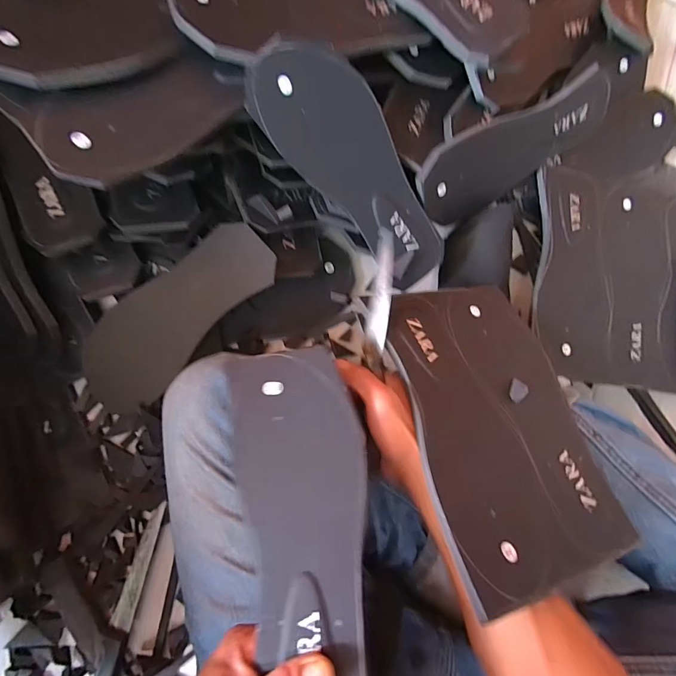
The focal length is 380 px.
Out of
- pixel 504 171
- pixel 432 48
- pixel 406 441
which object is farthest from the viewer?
pixel 504 171

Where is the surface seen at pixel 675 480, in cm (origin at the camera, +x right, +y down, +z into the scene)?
(32.5, 13.7, 36.8)

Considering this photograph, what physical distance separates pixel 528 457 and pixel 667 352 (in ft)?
0.970

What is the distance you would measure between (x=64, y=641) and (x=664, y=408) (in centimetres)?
76.8

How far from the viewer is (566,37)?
0.485m

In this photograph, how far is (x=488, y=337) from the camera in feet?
1.275

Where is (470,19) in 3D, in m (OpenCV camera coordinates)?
(0.126, -0.305, 0.366)

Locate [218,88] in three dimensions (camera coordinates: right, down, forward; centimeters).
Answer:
(-10.5, -21.9, 33.6)

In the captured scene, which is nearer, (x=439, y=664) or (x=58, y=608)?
(x=439, y=664)

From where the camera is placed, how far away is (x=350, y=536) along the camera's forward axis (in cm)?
26.4

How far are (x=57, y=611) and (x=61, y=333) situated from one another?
1.023 ft

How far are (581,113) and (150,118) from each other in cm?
45.4

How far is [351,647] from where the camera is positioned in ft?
0.784

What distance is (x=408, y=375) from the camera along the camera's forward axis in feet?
1.084

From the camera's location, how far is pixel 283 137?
0.352 metres

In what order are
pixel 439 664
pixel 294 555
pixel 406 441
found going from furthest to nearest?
pixel 439 664
pixel 406 441
pixel 294 555

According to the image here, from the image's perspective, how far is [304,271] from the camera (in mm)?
431

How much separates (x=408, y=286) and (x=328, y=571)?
0.292m

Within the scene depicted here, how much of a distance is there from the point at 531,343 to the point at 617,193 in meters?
0.263

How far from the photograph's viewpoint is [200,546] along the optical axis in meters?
0.332

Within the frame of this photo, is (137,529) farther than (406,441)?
Yes

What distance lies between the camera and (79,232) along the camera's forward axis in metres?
0.377
